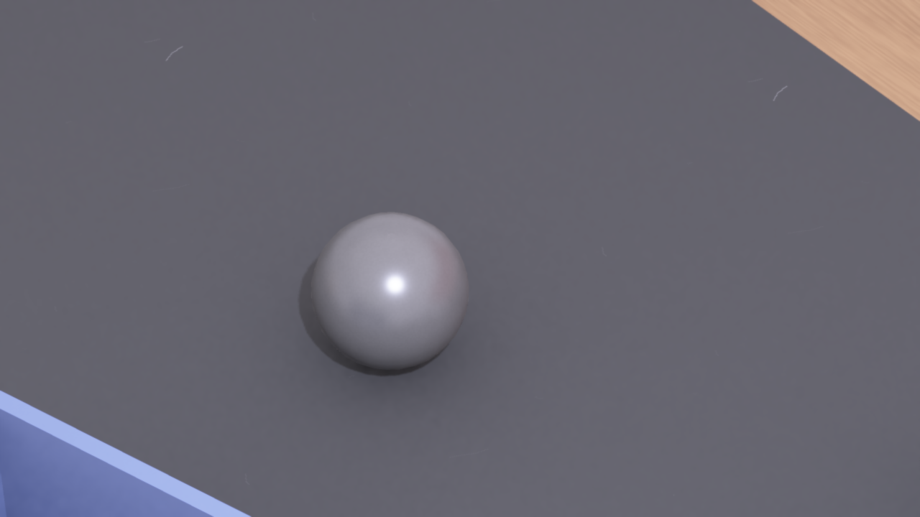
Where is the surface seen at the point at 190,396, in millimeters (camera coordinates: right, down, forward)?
(-97, 50, 1035)

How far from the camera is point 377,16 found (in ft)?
3.871

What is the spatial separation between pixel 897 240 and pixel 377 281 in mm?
218

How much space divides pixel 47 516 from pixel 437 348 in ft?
0.520

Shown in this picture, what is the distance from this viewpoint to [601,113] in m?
1.144

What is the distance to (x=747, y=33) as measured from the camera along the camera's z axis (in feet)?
3.871

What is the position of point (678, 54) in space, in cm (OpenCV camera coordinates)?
(8.9, -8.3, 117.0)

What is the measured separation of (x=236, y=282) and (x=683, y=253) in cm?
16.9

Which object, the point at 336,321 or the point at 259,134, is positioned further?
the point at 259,134

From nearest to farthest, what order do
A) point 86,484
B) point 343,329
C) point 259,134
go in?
point 86,484
point 343,329
point 259,134

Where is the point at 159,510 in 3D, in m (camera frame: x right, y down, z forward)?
(-0.095, 0.080, 0.908)

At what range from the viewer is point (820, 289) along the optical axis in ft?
3.550

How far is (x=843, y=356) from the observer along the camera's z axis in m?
1.059

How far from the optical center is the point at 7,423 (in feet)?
3.031

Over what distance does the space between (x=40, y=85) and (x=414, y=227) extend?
0.667 ft

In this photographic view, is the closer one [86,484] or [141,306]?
[86,484]

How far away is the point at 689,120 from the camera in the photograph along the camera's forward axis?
114.3 cm

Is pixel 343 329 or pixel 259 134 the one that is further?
pixel 259 134

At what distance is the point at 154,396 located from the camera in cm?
103.5

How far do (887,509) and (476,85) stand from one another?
257 millimetres

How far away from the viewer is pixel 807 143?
3.727ft

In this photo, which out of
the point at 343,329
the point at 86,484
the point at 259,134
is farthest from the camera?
the point at 259,134
